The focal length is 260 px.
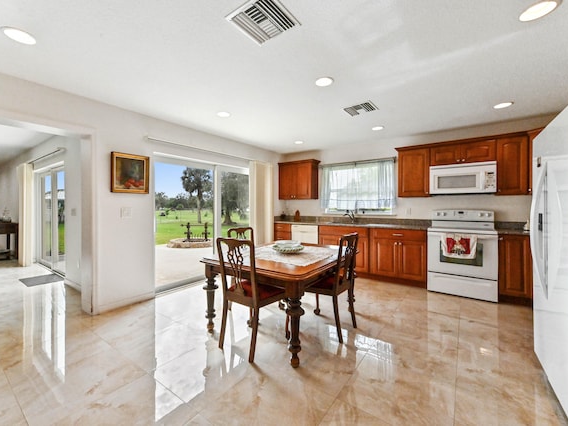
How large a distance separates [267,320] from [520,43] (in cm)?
315

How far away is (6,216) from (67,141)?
4.34m

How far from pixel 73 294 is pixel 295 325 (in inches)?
132

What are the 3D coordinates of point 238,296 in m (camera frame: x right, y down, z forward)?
(-0.39, 0.70, 2.17)

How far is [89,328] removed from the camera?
251 cm

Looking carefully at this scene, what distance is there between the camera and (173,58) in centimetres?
202

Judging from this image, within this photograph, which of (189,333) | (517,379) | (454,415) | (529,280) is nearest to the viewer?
(454,415)

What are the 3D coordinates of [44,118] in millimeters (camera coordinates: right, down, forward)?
(-2290, -901, 2412)

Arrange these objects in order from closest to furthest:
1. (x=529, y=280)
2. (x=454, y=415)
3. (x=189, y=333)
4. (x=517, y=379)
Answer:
(x=454, y=415)
(x=517, y=379)
(x=189, y=333)
(x=529, y=280)

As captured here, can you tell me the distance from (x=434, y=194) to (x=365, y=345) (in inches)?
107

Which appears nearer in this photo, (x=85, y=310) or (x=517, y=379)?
(x=517, y=379)

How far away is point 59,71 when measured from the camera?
217 centimetres

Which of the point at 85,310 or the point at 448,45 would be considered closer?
the point at 448,45

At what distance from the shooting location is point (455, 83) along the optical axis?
8.29 ft

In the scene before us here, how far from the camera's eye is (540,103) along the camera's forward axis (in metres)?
3.04

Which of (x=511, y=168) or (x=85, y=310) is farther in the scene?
(x=511, y=168)

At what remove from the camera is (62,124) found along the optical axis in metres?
2.53

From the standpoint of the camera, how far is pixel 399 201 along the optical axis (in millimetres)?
4541

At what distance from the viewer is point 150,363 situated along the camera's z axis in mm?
1976

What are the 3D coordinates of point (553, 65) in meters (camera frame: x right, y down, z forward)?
(2.23, -1.22, 2.24)

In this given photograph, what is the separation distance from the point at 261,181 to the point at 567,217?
4.20 metres

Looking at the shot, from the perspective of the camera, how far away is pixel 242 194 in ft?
16.4

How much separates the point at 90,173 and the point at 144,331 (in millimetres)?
1792
